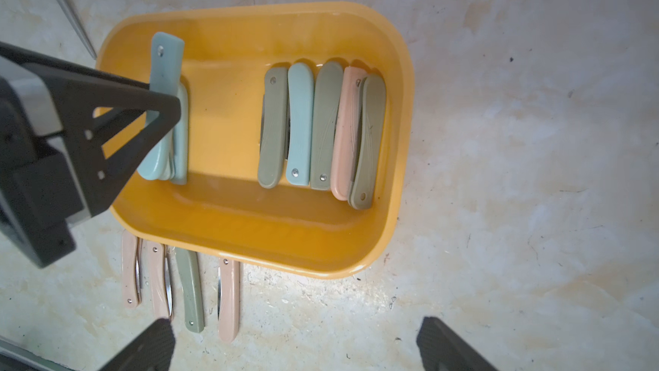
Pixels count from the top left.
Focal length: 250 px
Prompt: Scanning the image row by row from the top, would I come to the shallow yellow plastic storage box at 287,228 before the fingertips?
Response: yes

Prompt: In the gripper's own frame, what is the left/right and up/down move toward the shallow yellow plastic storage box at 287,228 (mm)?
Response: left by 12 mm, down by 57 mm

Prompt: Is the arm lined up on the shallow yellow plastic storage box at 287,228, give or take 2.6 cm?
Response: no

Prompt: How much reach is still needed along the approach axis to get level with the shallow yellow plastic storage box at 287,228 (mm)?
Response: about 124 mm

